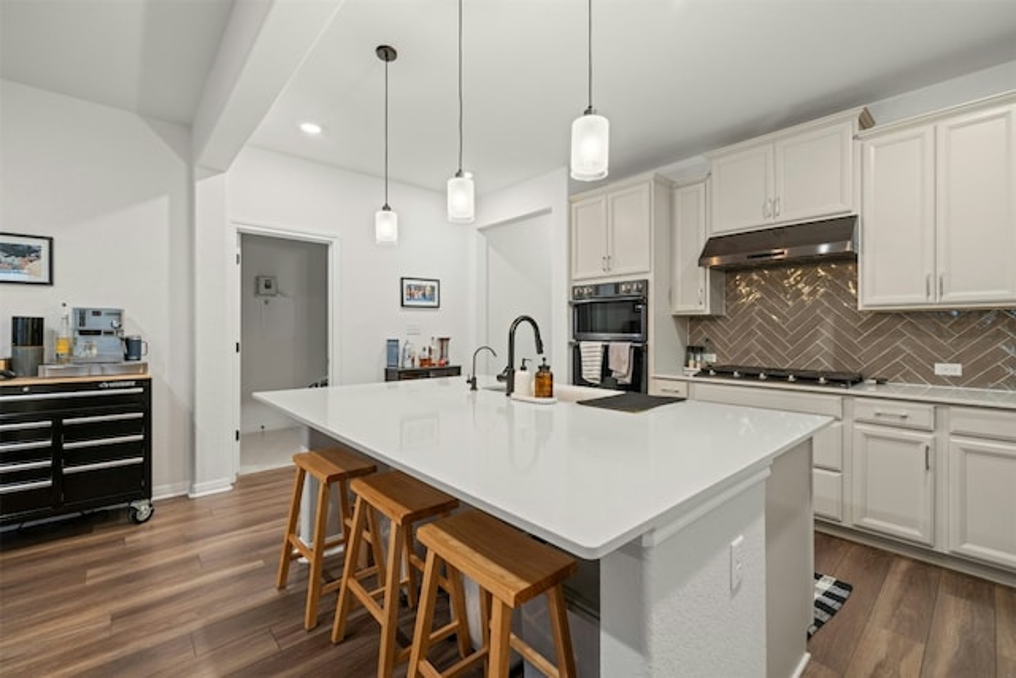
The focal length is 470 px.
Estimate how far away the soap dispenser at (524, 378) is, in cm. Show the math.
Edge pixels: (523, 358), (522, 398)
Actual span: about 17.8 cm
Span in the image = sqrt((523 - 522)^2 + (398 - 358)^2) = 40 px
Depth = focal length * actual span / span in the image = 470 * 17.8 / 40 = 209.2 cm
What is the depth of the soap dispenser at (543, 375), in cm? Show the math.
Edge pixels: (543, 356), (543, 399)
Actual span: about 18.2 cm
Span in the image = 399 - 356 = 43 px
Depth = focal length * actual span / span in the image = 470 * 18.2 / 43 = 198.9 cm
